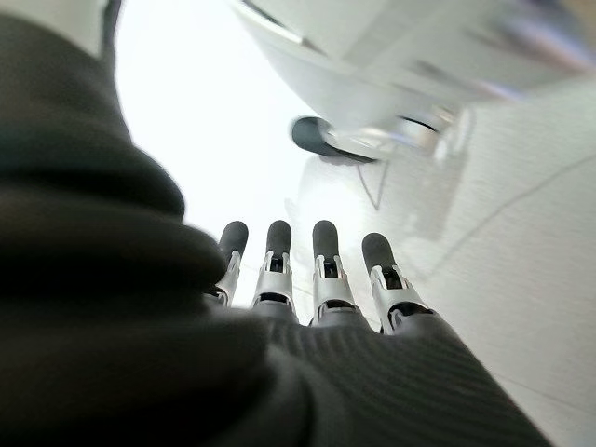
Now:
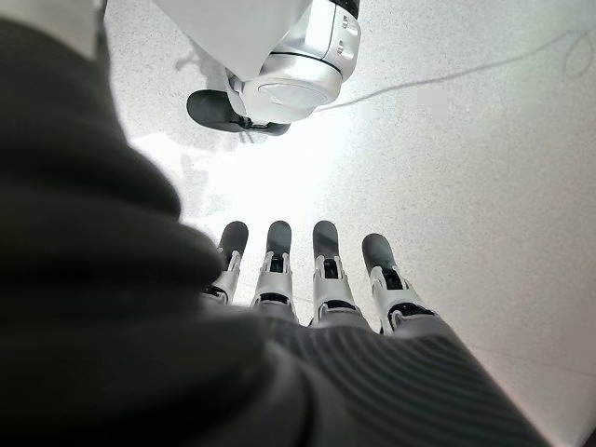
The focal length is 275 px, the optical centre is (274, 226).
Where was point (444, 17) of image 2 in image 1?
out of view
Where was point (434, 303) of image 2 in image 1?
hidden
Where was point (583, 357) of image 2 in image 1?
out of view
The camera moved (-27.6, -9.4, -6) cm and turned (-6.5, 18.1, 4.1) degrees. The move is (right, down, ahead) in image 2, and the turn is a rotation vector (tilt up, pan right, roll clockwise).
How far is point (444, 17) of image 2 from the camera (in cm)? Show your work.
Match in image 1: out of view, so can't triangulate
Depth ≈ 53.0 cm
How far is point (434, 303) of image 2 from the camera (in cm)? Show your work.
Match in image 1: hidden, so can't triangulate
Depth ≈ 67.6 cm
